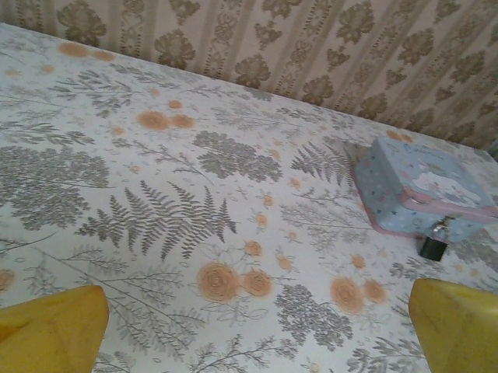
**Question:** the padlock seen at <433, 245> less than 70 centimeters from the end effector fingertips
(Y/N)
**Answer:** Y.

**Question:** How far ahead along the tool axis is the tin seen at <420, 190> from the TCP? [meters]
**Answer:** The approach-axis offset between the TCP and the tin seen at <420, 190> is 0.283 meters.

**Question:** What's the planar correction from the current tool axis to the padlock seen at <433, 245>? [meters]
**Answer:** Aligning the claw with the padlock seen at <433, 245> in the tool frame takes 0.248 meters to the right and 0.182 meters down.

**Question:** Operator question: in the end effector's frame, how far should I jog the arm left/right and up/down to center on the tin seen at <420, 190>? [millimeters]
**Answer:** The in-plane displacement from the gripper axis to the tin seen at <420, 190> amounts to 218 millimeters to the right and 104 millimeters down.

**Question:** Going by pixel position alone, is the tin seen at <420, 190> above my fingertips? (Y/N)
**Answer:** Y.

